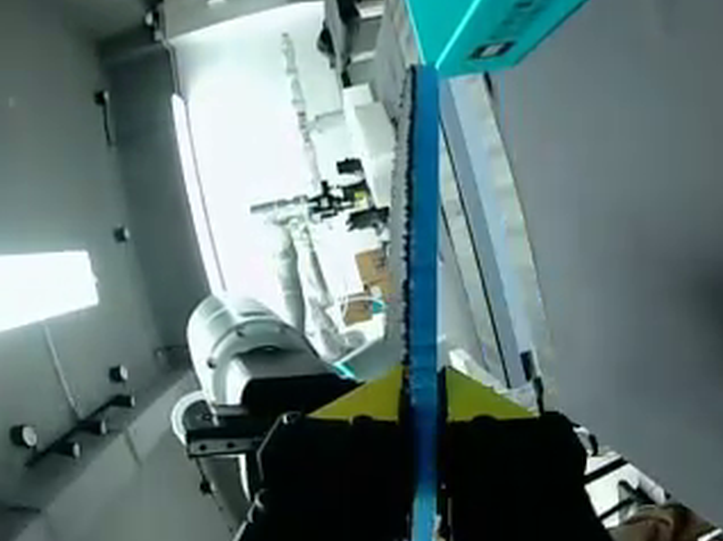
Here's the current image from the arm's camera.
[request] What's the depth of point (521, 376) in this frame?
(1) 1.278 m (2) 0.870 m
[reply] 1
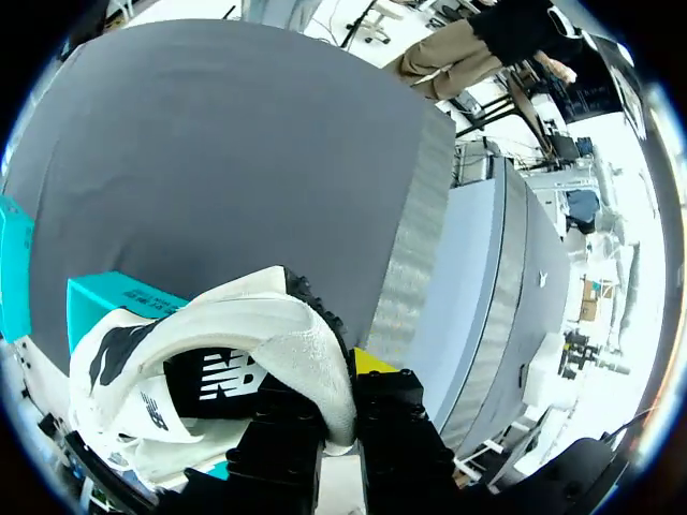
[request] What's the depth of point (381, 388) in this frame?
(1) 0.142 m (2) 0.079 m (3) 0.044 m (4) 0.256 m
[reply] 2
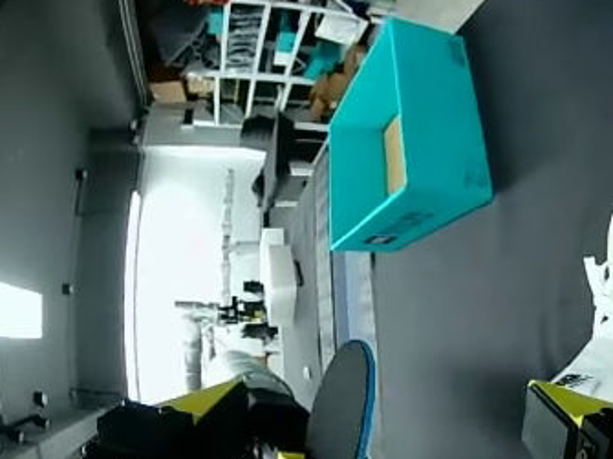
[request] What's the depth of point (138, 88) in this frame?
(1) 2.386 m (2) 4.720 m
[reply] 2
